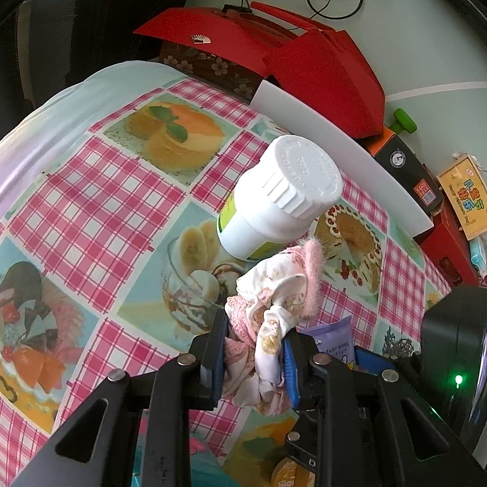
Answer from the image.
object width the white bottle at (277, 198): 5.3 centimetres
